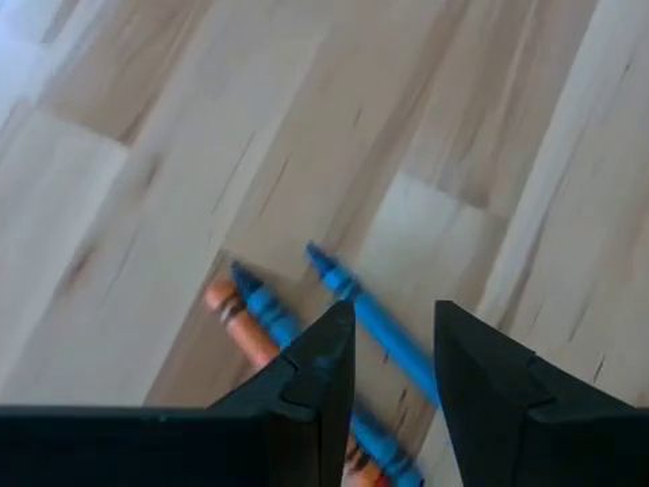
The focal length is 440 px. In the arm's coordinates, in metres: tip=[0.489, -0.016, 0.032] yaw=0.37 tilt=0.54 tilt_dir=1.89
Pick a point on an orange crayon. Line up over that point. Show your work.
Orange crayon: at (233, 318)
Where the gripper would land: (387, 325)
Offset right in the image: about -0.050 m
Offset up in the image: about 0.002 m
Image right, in the arm's axes = (cos(yaw), sin(yaw)) = (cos(0.37), sin(0.37)) = (0.932, 0.362)
Image up, in the arm's axes = (-sin(yaw), cos(yaw)) = (-0.362, 0.932)
Move = offset right * image right + offset up * image up = -0.050 * (0.932, 0.362) + 0.002 * (-0.362, 0.932) = (-0.047, -0.016) m
New position = tip + move = (0.489, -0.016) + (-0.047, -0.016) = (0.442, -0.032) m
Distance to move = sqrt((-0.047)^2 + (-0.016)^2) = 0.050 m
Lined up before the move (within 0.02 m)? 0.050 >= 0.02, so no
